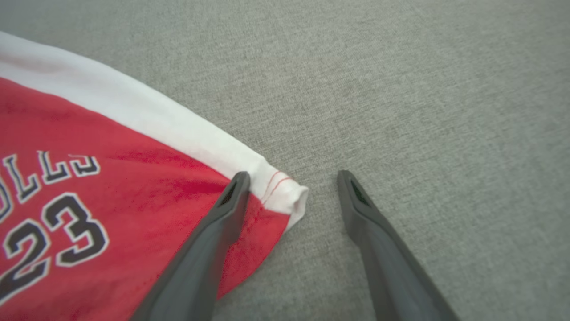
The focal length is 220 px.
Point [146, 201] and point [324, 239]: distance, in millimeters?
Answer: ~75 millimeters.
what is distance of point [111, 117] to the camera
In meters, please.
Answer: ~0.114 meters.
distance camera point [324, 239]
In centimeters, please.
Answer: ~8.8 centimeters.
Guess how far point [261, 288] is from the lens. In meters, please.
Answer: ~0.083 meters.
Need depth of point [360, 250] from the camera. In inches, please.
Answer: ~3.2 inches.
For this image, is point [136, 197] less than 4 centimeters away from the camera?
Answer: Nope.
